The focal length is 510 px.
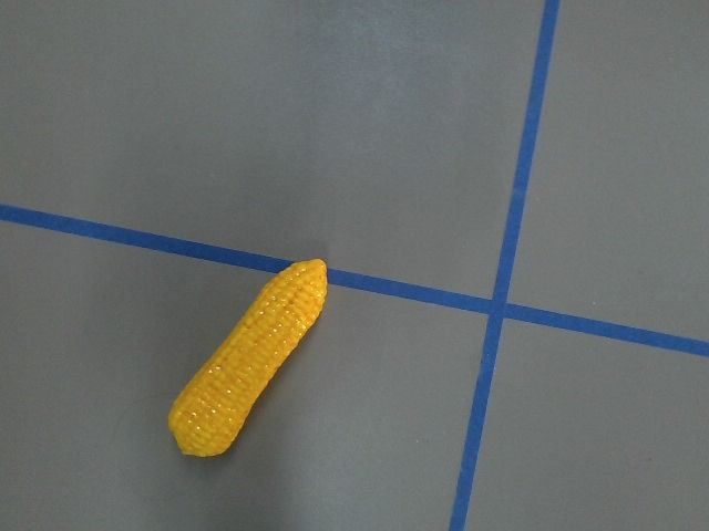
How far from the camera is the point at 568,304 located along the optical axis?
34.3cm

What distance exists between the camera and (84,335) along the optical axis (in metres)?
0.325

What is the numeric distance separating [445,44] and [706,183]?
0.664 ft

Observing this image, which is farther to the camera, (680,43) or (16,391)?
(680,43)

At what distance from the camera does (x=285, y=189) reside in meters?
0.332

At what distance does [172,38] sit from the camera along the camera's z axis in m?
0.328

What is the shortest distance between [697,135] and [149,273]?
379 millimetres

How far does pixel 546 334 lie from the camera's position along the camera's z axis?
34.2cm

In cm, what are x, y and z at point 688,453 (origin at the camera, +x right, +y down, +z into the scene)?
(22.9, 13.0, 34.8)

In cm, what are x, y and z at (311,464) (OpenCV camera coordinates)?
(-2.8, 13.1, 33.3)

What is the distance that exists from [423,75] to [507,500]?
28.8 centimetres

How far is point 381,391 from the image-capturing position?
336 mm

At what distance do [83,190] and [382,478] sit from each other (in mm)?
268

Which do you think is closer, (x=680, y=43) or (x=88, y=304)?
(x=88, y=304)

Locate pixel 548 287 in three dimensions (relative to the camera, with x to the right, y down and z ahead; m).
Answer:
(0.130, 0.016, 0.343)

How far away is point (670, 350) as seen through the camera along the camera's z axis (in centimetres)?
34.8

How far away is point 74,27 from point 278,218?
178mm

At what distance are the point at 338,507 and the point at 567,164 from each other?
0.274 m

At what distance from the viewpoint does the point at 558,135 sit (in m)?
0.343

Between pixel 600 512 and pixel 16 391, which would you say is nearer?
pixel 16 391

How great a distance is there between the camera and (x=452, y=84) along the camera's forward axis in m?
0.339
